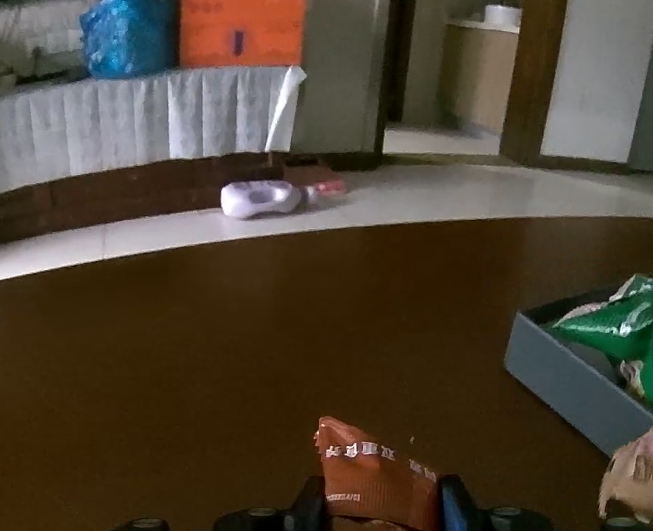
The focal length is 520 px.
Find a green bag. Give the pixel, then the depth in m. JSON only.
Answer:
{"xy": [649, 338], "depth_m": 0.274}

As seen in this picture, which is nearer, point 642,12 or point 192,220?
point 192,220

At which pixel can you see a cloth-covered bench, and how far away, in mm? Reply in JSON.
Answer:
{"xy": [121, 122], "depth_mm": 1769}

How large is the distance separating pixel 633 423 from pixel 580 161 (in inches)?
145.36

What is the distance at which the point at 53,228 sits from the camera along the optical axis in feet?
6.088

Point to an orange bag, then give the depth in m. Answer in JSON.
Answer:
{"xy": [242, 10], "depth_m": 1.739}

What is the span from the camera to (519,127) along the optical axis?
326.1cm

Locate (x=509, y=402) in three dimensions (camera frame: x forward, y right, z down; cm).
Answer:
(31.8, 11.8, 8.7)

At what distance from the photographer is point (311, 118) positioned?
250.8cm

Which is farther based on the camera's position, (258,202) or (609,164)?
(609,164)

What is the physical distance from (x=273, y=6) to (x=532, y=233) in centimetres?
154.5

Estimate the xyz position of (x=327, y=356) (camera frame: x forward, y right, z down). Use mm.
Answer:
(359, 1, 62)

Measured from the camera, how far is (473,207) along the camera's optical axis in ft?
7.647

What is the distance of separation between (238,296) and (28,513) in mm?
245

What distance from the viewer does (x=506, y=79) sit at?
3512 millimetres

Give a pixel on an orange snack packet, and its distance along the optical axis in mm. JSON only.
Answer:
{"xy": [375, 486], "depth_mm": 124}

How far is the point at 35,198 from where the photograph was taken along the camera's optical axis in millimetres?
1776

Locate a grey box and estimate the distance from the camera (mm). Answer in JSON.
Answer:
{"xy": [568, 378], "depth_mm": 290}

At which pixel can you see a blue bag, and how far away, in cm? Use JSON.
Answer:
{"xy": [124, 31], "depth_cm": 162.2}

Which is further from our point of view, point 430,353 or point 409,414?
point 430,353

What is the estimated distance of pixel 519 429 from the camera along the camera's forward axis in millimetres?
296

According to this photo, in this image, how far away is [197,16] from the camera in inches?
67.36

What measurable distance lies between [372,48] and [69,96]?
4.713 feet
